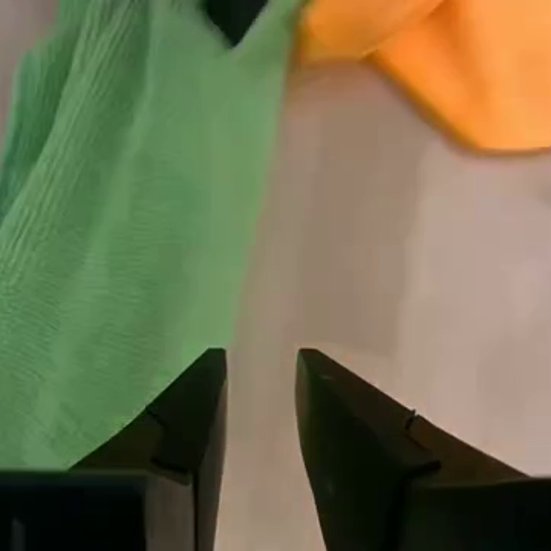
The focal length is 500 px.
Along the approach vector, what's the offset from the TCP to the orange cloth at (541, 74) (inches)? About 4.9 inches, forward only.
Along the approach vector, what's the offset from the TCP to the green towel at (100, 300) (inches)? About 2.1 inches, forward only.
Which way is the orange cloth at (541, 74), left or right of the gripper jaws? Right!
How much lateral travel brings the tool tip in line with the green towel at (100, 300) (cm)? Estimate: 4.6 centimetres left.
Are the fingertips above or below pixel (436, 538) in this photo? In the photo, the fingertips are above pixel (436, 538).
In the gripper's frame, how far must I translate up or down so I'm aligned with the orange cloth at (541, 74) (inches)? Move the gripper 2.6 inches up.
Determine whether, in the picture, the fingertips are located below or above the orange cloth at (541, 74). In the picture, the fingertips are below the orange cloth at (541, 74).
